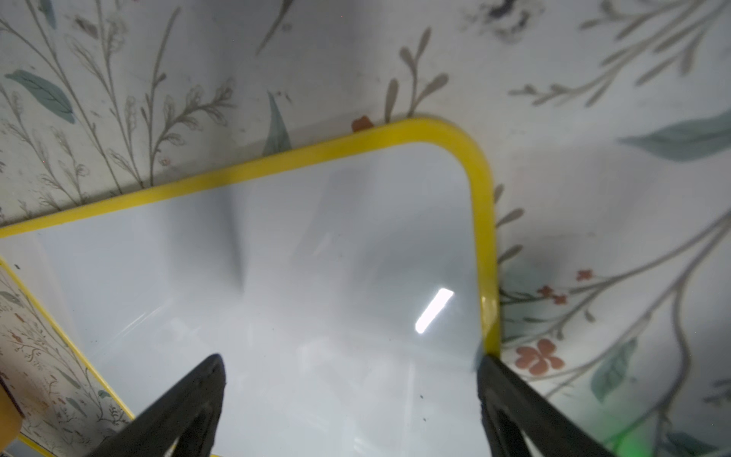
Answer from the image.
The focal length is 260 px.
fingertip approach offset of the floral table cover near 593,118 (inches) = 0.2
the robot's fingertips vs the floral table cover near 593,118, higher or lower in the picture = lower
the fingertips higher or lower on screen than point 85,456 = higher
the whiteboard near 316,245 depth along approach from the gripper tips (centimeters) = 2.5
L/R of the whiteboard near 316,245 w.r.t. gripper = left
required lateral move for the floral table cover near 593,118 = right
